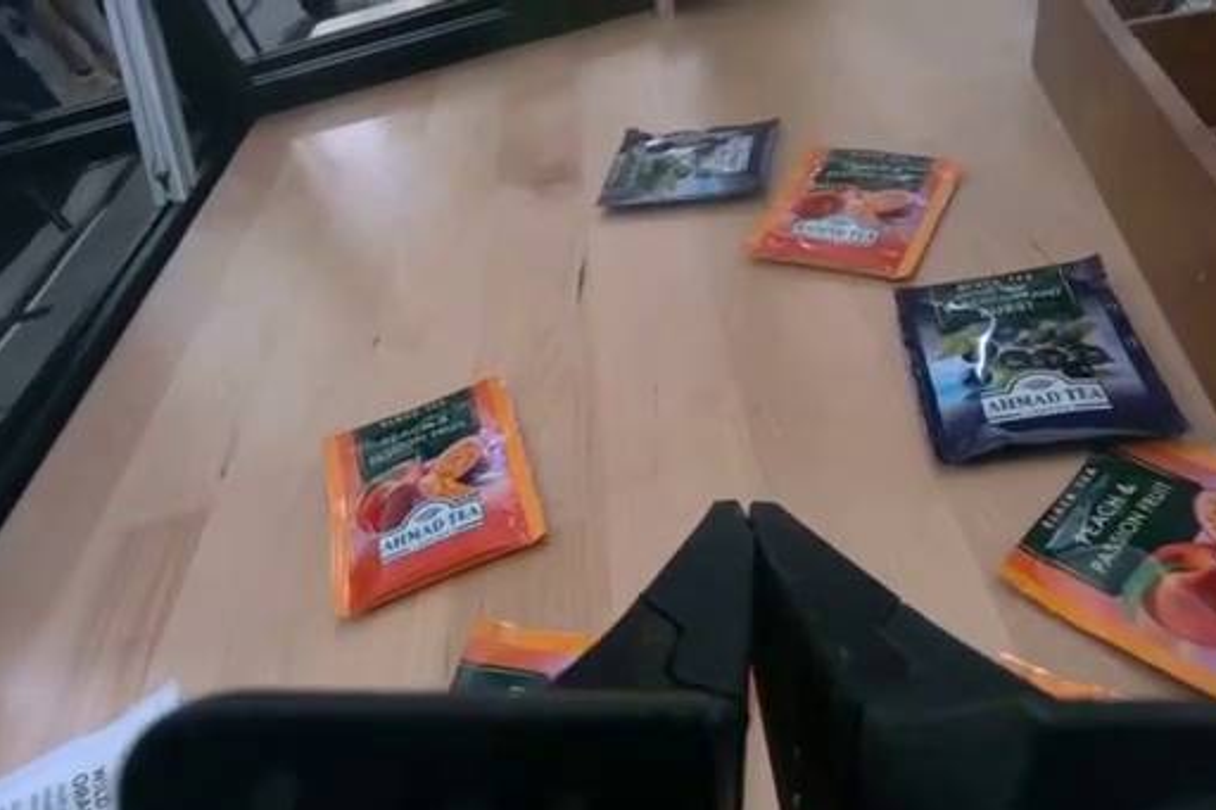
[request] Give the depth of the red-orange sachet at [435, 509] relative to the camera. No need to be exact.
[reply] Roughly 24 cm.
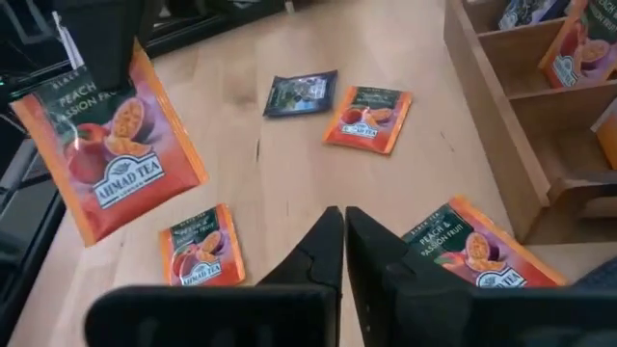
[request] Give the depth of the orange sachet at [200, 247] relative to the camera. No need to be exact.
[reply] Roughly 26 cm.
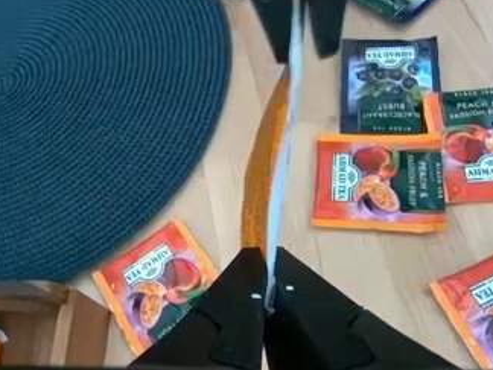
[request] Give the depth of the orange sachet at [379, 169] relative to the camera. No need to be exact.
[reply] Roughly 30 cm.
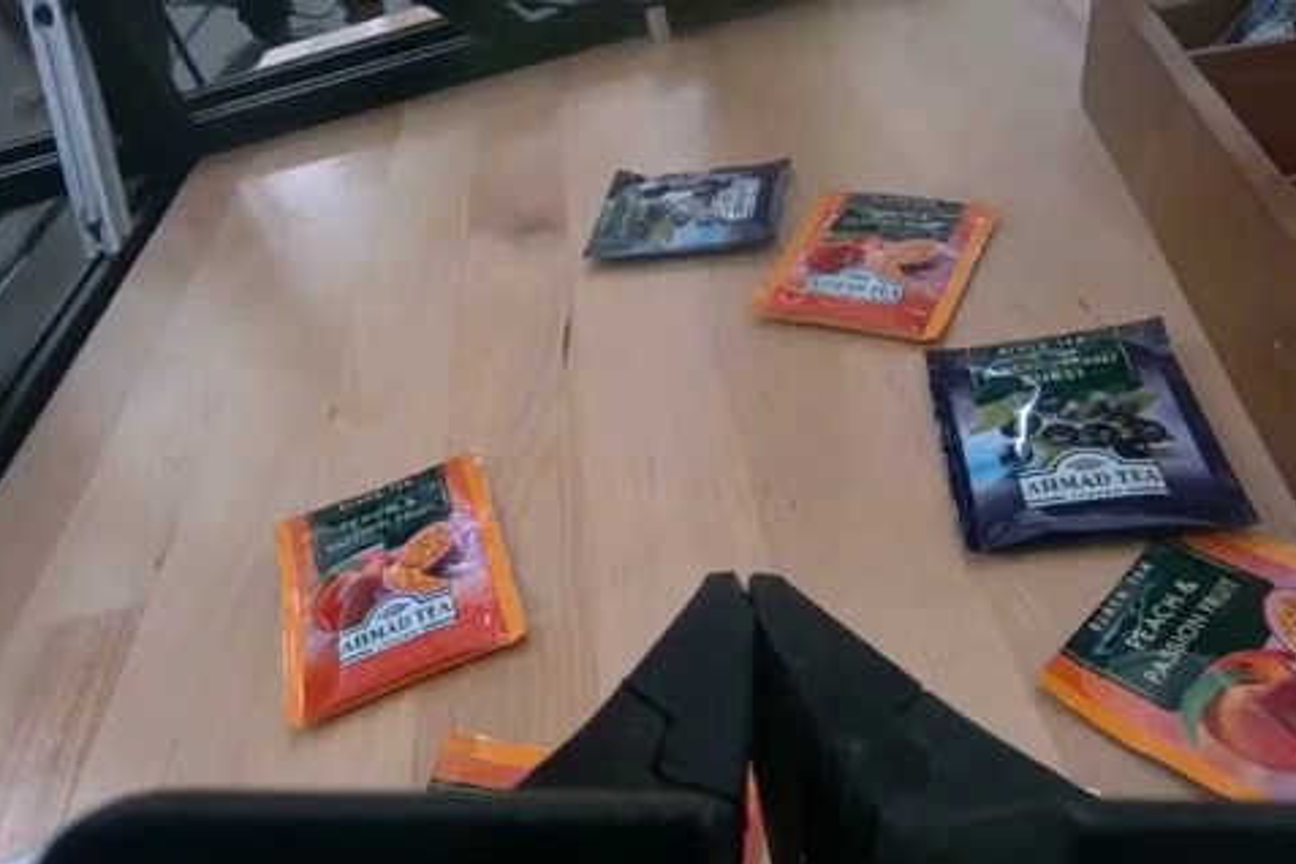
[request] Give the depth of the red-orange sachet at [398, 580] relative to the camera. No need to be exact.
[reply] Roughly 25 cm.
